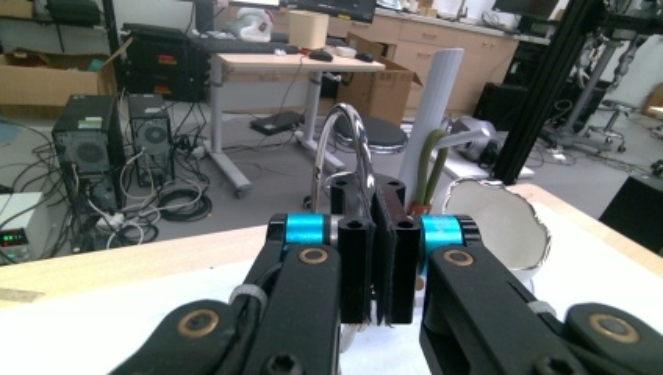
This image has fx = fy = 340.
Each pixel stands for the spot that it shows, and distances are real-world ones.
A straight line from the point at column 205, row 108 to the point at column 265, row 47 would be 116.9 cm long.
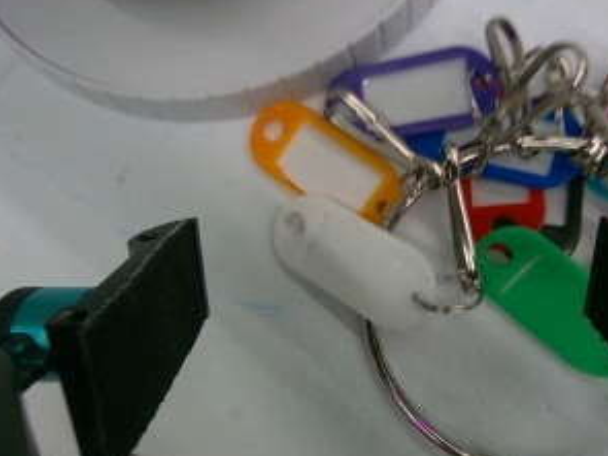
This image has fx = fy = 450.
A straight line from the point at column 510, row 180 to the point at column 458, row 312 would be 3.7 cm long.
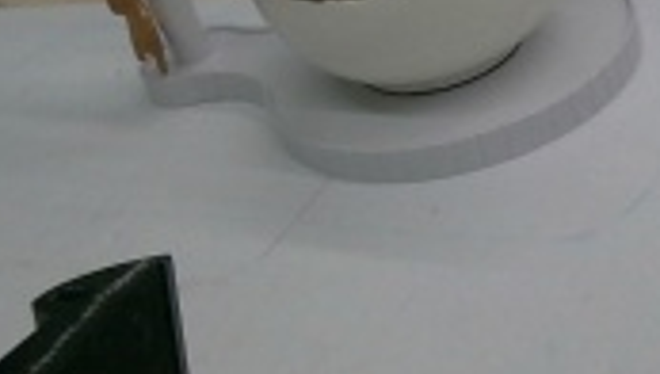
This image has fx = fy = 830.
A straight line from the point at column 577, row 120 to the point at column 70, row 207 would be 22.3 cm long.
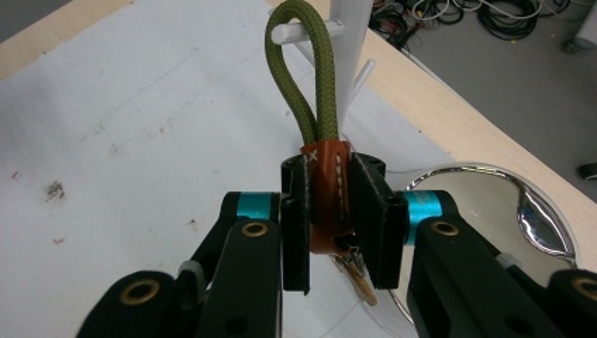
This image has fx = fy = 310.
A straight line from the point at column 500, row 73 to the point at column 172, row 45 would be 118.8 cm long.
